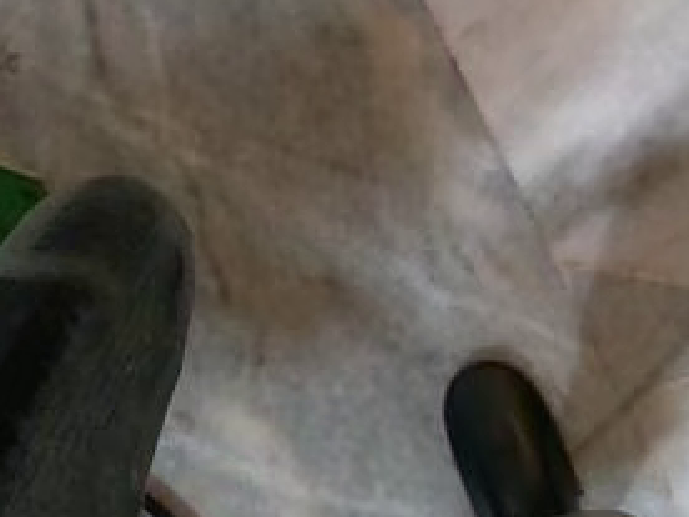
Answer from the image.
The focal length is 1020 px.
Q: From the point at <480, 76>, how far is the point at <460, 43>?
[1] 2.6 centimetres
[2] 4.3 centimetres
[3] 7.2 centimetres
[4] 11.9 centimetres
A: [1]
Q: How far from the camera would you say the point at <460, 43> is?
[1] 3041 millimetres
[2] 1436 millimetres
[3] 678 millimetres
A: [3]
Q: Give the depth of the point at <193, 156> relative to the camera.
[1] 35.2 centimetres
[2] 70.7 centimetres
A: [2]
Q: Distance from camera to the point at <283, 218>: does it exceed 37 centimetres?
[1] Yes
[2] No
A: [1]
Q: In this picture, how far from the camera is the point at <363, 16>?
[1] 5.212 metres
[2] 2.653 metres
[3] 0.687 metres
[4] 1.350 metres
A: [3]
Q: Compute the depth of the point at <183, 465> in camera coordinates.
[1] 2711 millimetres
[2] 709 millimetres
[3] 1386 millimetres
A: [2]
